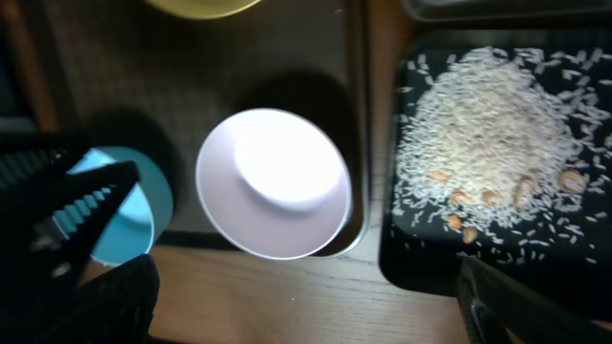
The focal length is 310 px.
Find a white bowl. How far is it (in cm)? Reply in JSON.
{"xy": [273, 180], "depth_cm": 27.4}
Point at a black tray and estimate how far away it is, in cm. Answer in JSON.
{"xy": [419, 268], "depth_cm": 26.1}
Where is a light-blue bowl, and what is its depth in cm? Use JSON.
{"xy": [139, 223], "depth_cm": 33.8}
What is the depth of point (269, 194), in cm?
27.9
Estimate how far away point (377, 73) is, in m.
0.232
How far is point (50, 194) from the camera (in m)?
0.136
